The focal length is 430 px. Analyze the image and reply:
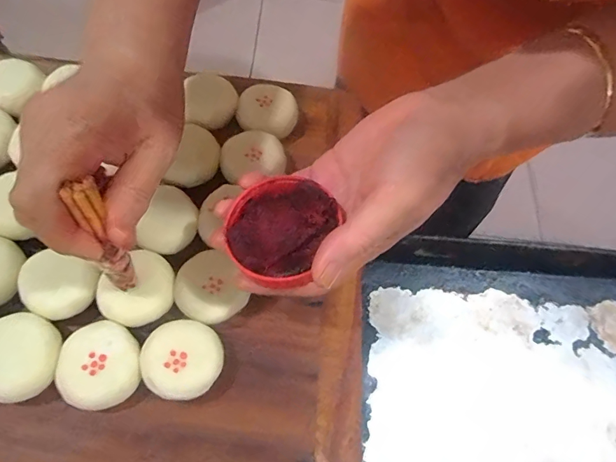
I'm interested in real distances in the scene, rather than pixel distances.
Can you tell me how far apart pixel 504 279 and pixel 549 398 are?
0.434 ft

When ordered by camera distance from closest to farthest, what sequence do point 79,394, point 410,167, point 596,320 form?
point 410,167, point 79,394, point 596,320

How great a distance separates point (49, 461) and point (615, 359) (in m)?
0.546

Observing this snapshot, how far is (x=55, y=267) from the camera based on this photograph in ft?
0.876

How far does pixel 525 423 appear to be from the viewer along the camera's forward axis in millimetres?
458

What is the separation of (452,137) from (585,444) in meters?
0.407

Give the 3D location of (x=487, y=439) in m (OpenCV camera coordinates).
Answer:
(0.180, 0.210, 0.446)

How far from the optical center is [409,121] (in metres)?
0.234

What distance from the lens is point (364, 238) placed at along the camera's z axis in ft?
0.698

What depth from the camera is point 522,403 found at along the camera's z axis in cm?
46.6

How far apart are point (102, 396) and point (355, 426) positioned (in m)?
0.158

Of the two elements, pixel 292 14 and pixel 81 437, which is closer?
pixel 81 437

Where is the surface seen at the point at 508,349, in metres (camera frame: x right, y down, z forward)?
(0.218, 0.130, 0.485)

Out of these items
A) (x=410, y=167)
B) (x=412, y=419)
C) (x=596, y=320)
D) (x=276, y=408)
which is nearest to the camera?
(x=410, y=167)

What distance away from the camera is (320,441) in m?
0.273

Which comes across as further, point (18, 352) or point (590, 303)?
point (590, 303)

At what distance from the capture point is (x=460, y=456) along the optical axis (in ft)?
1.426

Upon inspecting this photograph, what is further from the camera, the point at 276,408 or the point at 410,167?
the point at 276,408

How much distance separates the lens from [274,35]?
5.350ft

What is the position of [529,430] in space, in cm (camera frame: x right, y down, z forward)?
(22.6, 20.4, 45.5)

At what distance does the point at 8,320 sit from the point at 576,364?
536mm

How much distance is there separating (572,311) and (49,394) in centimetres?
52.6

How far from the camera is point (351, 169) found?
0.264 meters
